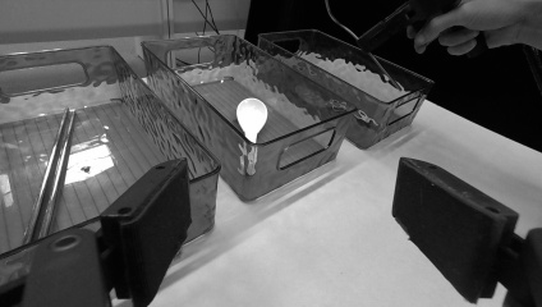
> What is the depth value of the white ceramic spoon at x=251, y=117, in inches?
14.8 inches
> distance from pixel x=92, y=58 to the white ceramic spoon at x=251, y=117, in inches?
8.1 inches
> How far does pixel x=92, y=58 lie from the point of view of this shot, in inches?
13.2 inches
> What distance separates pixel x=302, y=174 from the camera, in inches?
12.8 inches
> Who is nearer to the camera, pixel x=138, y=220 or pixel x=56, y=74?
pixel x=138, y=220
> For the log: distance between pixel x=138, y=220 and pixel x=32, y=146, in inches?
12.8 inches
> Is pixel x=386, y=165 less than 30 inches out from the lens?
yep
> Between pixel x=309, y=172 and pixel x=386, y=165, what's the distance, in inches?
4.5 inches
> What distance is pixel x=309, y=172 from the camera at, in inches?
13.2 inches
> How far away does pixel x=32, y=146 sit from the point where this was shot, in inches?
11.6 inches
